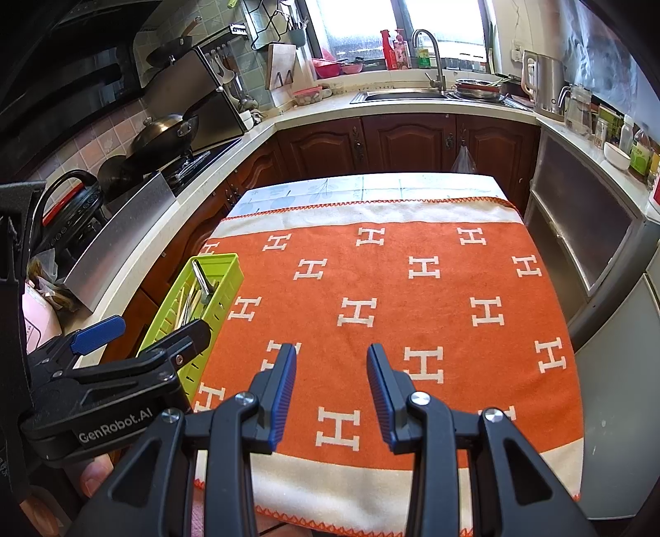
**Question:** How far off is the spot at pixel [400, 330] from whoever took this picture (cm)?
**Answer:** 29.5 centimetres

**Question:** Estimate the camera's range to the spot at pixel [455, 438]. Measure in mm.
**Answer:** 63 millimetres

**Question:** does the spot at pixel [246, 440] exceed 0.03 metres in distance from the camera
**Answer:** yes

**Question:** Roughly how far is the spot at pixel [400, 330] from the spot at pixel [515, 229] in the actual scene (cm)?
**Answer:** 29.7 centimetres

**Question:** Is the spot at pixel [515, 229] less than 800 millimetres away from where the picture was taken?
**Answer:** yes

